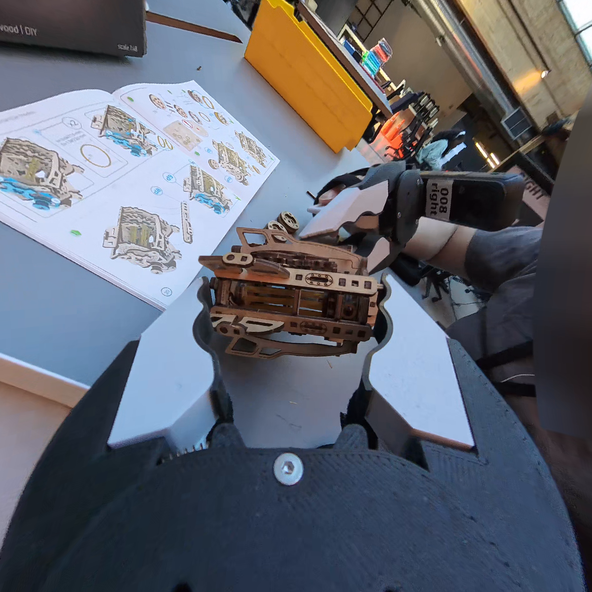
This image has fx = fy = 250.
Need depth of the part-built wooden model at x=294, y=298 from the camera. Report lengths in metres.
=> 0.125
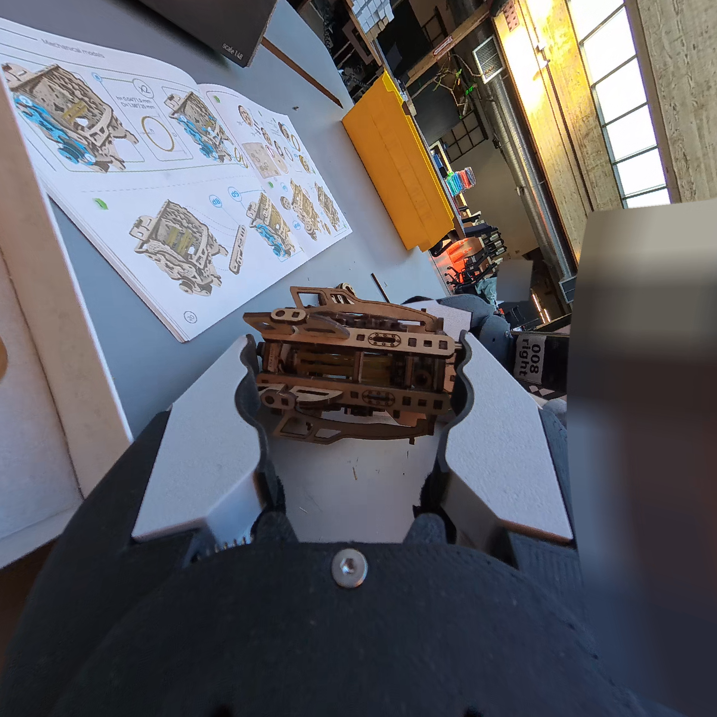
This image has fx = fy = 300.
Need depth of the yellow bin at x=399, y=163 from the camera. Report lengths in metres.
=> 0.555
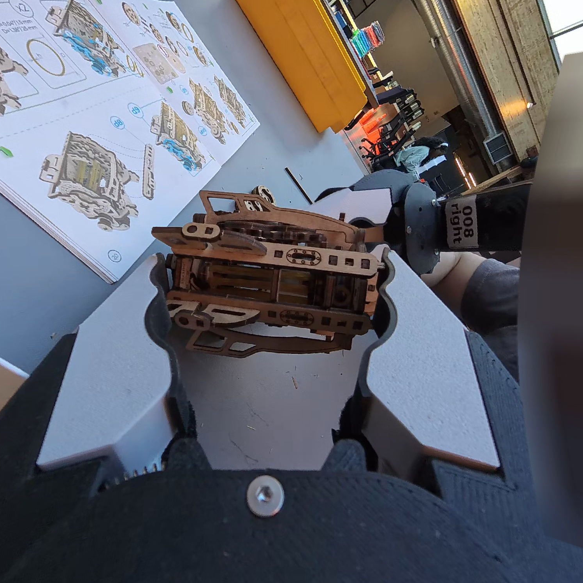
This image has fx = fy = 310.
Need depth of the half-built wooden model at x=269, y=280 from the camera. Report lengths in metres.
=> 0.130
